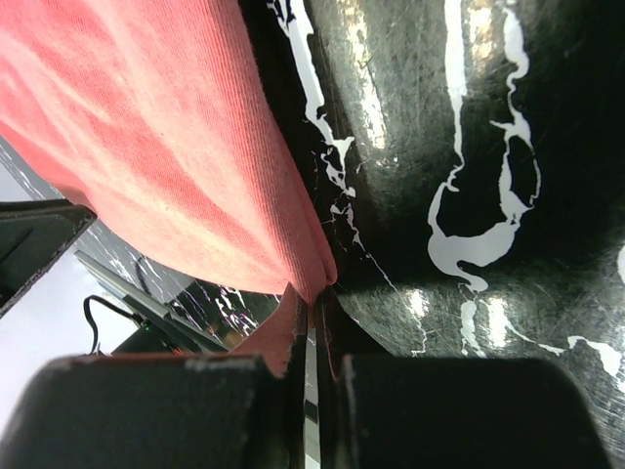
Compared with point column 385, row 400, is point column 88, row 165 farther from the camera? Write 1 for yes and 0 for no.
1

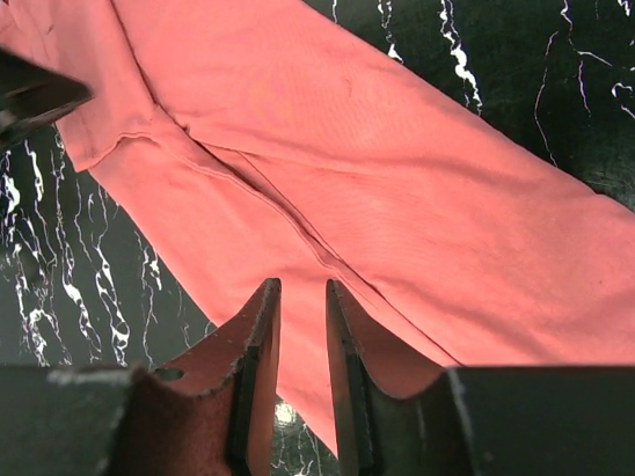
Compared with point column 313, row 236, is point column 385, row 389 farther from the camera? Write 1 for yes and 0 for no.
0

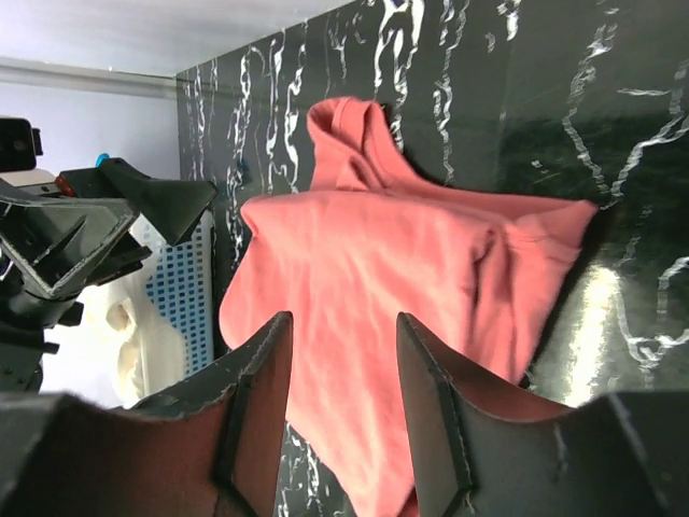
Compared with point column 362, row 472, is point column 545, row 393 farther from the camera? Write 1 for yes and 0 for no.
0

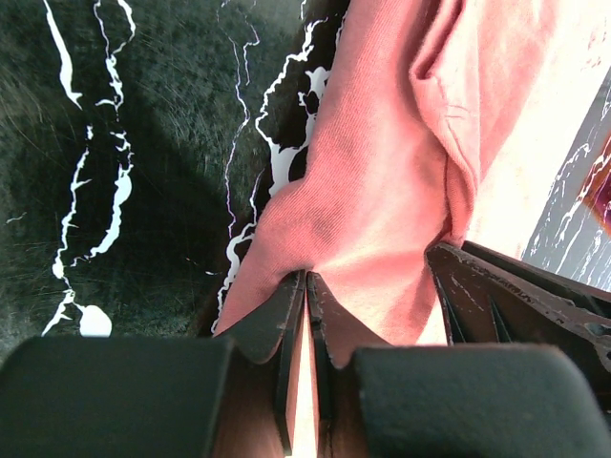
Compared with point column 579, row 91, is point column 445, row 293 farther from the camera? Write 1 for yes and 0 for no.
0

